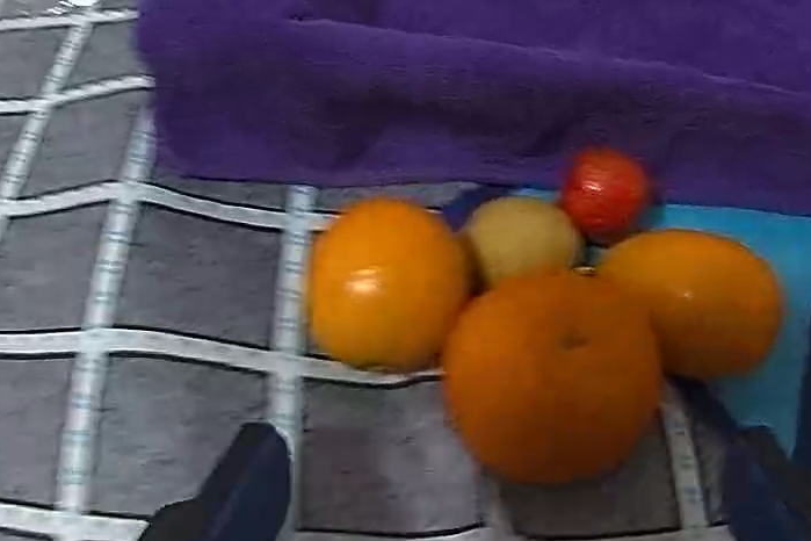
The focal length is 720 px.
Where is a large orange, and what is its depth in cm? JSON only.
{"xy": [552, 373], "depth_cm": 12.1}
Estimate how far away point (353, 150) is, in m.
0.164
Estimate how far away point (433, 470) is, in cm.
13.2
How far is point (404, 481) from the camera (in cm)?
12.9
